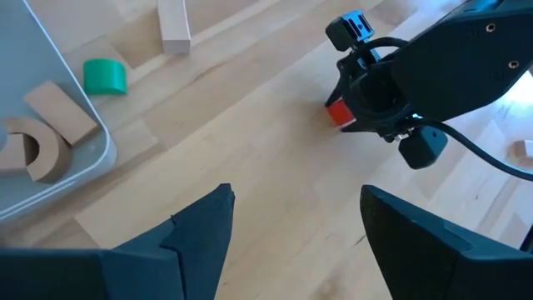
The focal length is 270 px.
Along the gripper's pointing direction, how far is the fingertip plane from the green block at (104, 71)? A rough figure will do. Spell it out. eighteen centimetres
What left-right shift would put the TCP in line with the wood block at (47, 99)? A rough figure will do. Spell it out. left: twenty-two centimetres
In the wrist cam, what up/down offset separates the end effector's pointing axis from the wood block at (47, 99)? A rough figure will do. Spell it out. up: two centimetres
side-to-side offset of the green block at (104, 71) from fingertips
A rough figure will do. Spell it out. left: seventeen centimetres
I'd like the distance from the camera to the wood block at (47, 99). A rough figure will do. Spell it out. twenty-five centimetres
